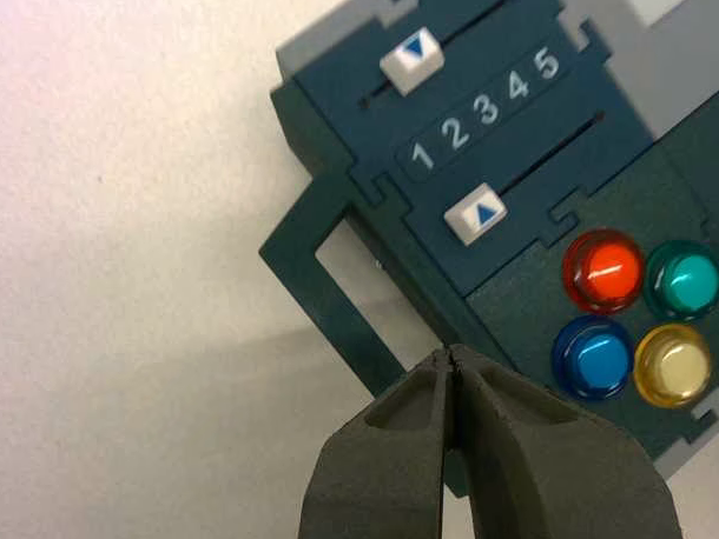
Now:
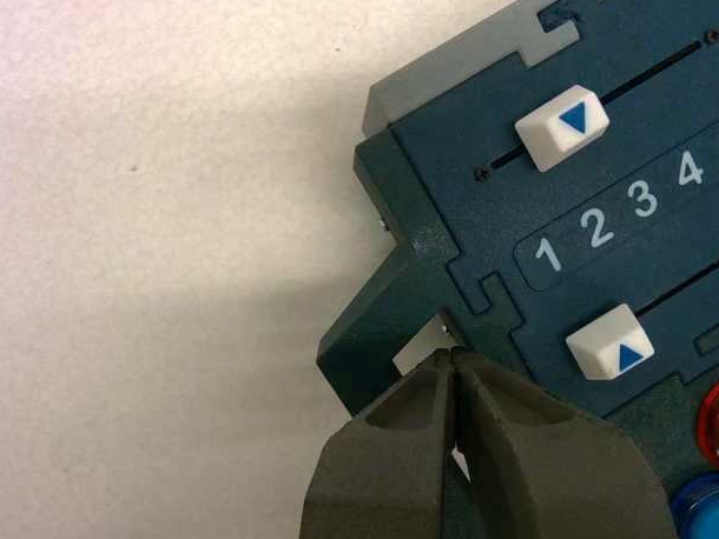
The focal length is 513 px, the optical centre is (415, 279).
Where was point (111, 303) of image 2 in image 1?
[50, 313]
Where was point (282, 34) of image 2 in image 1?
[162, 82]
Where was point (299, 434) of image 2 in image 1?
[225, 404]
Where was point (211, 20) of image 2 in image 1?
[105, 80]
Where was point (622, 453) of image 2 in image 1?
on the gripper
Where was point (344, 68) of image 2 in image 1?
[215, 100]
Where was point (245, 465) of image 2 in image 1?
[181, 438]
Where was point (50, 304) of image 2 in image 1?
out of view
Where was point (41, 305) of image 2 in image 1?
out of view
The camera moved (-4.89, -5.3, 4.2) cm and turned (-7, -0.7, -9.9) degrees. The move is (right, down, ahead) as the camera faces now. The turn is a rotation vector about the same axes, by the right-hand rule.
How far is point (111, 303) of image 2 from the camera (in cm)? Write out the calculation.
Match in image 1: (50, 313)
Lens distortion: small
Corrected for the turn = (50, 313) rotated by (7, 0.7, 9.9) degrees = (62, 188)
Disparity in y = 188 - 303 = -115 px
Pixels from centre = 188 - 279 = -91 px
Depth = (focal length * move down - pixels from centre * move ahead) / disparity = (513 * (-5.3) - (-91) * 4.2) / (-115) = (-2718.9 - (-382.2)) / (-115) = -2336.7 / (-115) = 20.3 cm
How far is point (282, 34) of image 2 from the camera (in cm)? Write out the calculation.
Match in image 1: (162, 82)
Lens distortion: small
Corrected for the turn = (162, 82) rotated by (7, 0.7, 9.9) degrees = (199, -36)
Disparity in x = 199 - 282 = -83 px
Pixels from centre = 199 - 415 = -216 px
Depth = (focal length * move right - pixels from centre * move ahead) / disparity = (513 * (-4.89) - (-216) * 4.2) / (-83) = (-2508.57 - (-907.2)) / (-83) = -1601.37 / (-83) = 19.3 cm
